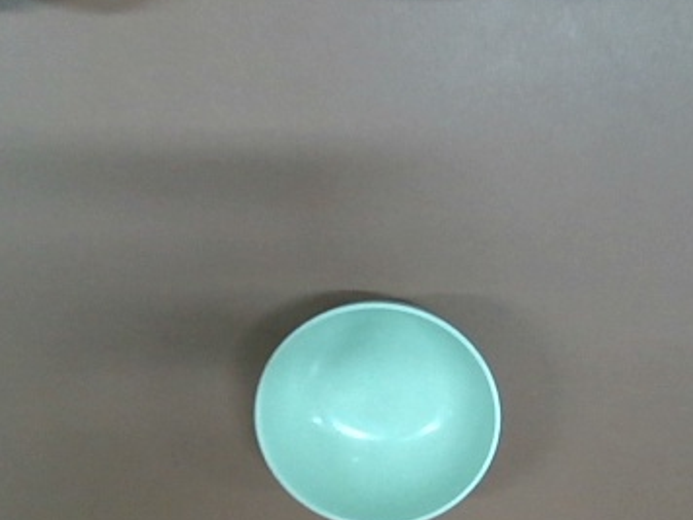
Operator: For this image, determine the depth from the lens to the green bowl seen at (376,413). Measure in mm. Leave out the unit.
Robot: 462
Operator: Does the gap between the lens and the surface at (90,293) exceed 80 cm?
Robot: no
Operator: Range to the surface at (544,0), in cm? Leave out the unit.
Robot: 39.8
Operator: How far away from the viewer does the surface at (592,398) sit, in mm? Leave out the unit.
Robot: 450
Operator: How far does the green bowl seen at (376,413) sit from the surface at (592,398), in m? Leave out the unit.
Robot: 0.133
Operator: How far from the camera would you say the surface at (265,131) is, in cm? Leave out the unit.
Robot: 43.0
